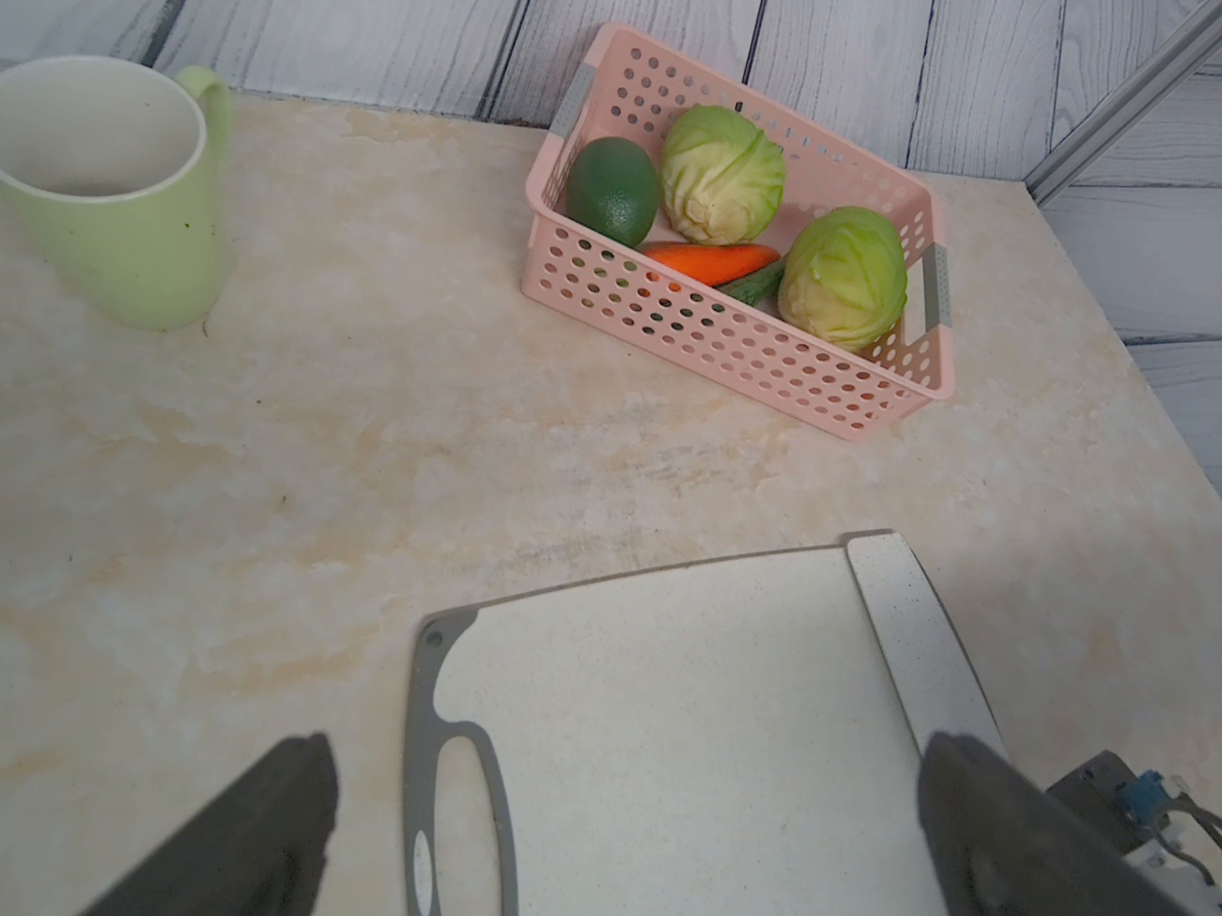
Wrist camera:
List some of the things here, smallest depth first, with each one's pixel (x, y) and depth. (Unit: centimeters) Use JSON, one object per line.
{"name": "green avocado", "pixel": [612, 189], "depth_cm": 40.8}
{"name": "green cabbage", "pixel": [844, 282], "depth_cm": 42.1}
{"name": "green cabbage", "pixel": [722, 180], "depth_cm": 43.6}
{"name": "orange carrot", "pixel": [711, 266], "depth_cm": 45.2}
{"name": "green cucumber", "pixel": [761, 285], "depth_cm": 47.1}
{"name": "pink plastic basket", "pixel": [628, 85], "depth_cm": 47.9}

